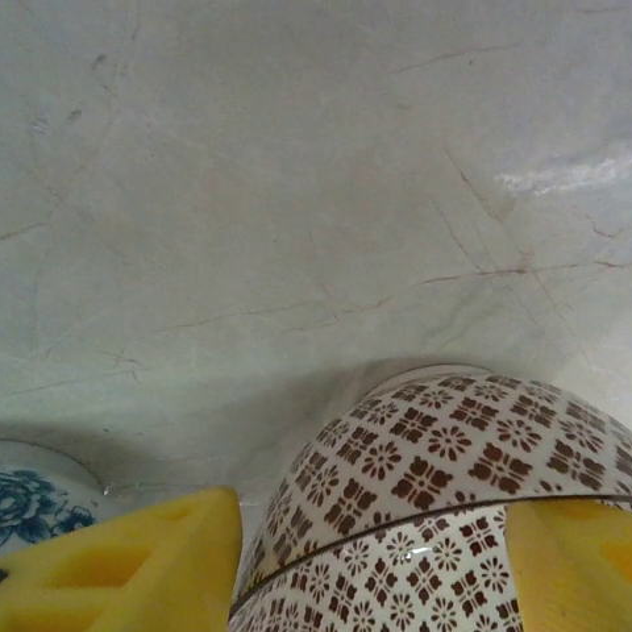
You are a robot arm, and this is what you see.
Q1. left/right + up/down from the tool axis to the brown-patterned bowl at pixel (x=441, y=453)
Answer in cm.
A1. 1.1cm right, 1.5cm up

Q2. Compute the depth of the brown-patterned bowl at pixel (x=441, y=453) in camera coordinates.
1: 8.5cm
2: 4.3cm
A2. 1

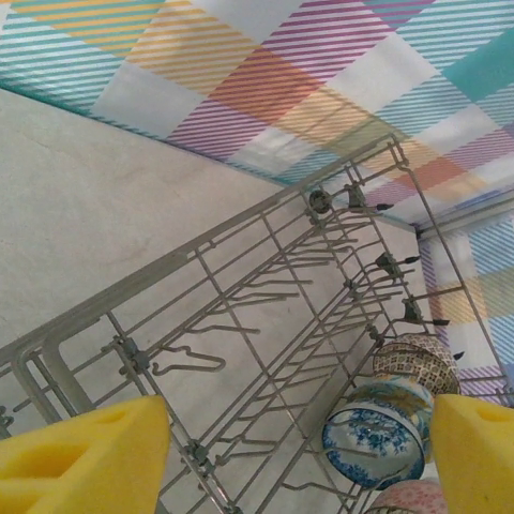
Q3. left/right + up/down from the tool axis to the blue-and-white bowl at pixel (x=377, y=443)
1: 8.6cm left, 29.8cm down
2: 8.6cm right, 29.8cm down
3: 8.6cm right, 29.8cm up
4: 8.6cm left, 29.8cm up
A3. 2

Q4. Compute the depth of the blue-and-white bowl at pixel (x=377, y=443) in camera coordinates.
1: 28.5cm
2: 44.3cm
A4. 2

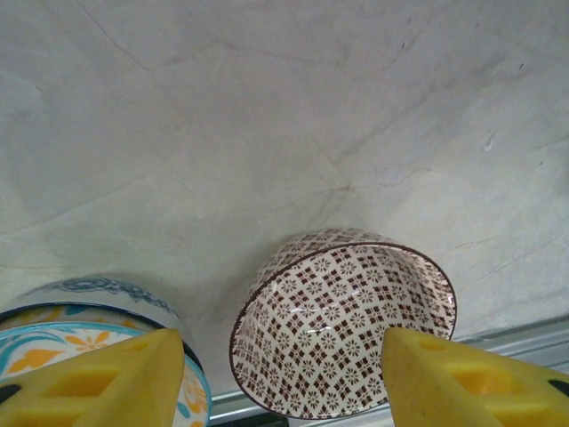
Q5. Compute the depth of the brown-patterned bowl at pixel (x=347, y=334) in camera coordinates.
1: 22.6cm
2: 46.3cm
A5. 1

